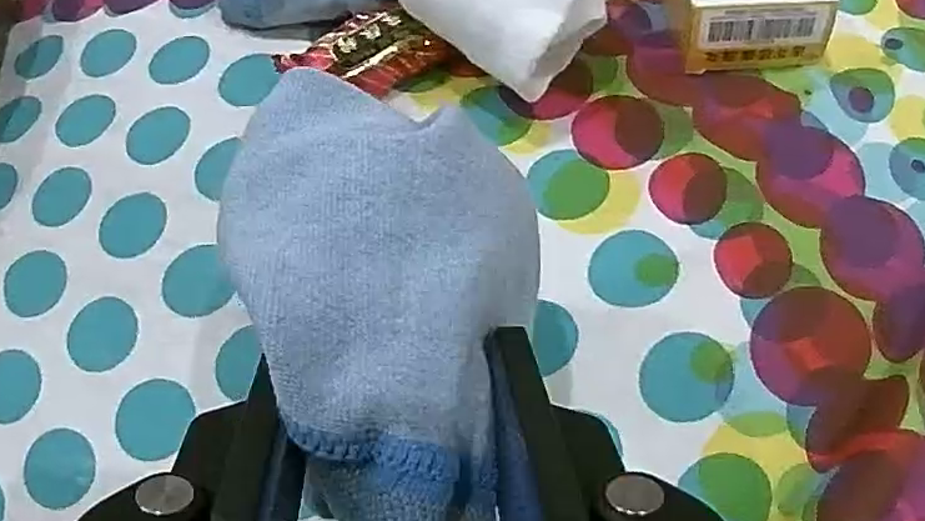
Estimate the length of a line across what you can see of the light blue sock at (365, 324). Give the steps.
Real span ≈ 5.9 cm
Edge pixels: (333, 514), (402, 115)
Apparent span = √((402 − 333)² + (514 − 115)²) = 405 px
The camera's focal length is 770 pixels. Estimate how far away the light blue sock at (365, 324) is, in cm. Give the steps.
Depth = focal length × real span ÷ apparent span = 770 × 5.9 ÷ 405 = 11.2 cm
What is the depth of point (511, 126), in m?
0.234
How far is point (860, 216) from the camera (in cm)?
19.4
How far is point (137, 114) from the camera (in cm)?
26.5
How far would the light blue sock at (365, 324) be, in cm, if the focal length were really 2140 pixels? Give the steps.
Depth = focal length × real span ÷ apparent span = 2140 × 5.9 ÷ 405 = 31.2 cm
